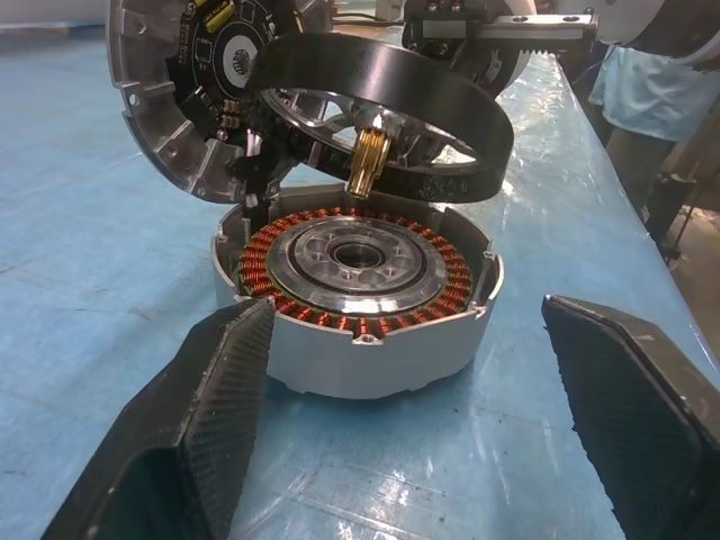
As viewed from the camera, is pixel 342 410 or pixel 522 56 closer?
pixel 342 410

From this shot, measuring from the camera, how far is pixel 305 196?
17.8 cm

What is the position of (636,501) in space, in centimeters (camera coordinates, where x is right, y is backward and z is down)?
(4.3, -7.0, 3.6)

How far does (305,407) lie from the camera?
5.20 inches

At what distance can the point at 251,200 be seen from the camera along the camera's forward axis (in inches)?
6.30

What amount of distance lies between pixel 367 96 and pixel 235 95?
5.6 cm

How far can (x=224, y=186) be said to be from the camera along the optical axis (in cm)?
15.2

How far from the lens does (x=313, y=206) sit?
0.181 m

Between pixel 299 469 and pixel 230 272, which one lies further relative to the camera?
pixel 230 272

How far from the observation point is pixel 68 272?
0.174 meters

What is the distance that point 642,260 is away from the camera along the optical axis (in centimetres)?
24.5

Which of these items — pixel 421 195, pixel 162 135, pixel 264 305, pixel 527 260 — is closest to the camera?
pixel 264 305

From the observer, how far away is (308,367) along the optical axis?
12.1 cm

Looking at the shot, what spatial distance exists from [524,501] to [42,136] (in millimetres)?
357

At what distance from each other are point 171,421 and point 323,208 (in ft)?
0.432

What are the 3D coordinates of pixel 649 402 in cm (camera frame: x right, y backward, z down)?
(4.3, -6.7, 2.0)

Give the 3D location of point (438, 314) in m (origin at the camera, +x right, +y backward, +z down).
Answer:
(0.021, -0.130, 0.012)

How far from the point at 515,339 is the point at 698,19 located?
23.7 cm

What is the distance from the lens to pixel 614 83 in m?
1.186

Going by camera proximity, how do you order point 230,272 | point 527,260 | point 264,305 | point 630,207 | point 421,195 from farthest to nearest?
point 630,207
point 527,260
point 421,195
point 230,272
point 264,305

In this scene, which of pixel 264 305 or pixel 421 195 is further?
pixel 421 195

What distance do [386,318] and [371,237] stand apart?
4.2cm

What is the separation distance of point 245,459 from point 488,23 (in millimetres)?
176
